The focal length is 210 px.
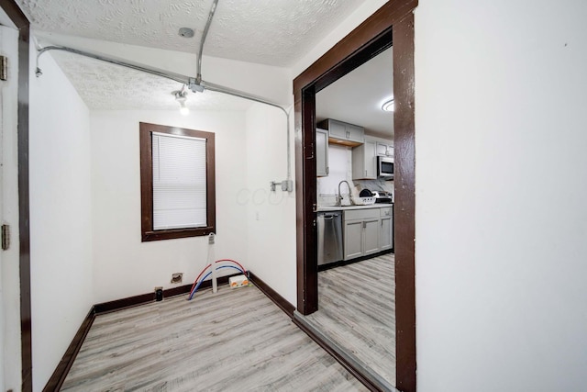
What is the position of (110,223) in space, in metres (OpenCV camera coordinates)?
(-1.94, 0.29, 2.20)

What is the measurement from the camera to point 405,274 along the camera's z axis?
1116 mm

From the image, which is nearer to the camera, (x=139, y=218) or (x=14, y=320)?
(x=14, y=320)

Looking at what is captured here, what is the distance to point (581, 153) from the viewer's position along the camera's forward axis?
2.15ft

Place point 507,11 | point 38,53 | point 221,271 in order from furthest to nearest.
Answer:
point 221,271 > point 38,53 > point 507,11

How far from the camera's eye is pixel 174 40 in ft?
4.64

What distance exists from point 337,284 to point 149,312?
85.9 inches

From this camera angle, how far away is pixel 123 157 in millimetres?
2254

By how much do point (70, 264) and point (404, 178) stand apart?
2437 mm

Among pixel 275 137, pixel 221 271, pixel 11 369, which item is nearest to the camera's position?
pixel 11 369

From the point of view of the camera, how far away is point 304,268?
192 cm

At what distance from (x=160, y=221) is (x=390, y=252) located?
4070 millimetres

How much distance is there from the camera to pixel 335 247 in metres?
3.38

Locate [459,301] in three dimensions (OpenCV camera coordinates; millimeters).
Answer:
(744, 472, 931)

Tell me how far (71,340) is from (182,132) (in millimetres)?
2129

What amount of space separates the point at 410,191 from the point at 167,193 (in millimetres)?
2569

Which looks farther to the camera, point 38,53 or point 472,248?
point 38,53

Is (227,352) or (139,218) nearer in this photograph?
(227,352)

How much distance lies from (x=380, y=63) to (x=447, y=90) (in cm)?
134

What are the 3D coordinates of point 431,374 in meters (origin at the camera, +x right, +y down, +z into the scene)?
(0.68, 0.87, 1.02)

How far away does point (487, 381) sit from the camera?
859 millimetres

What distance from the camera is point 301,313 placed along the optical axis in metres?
1.96

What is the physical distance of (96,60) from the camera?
54.9 inches
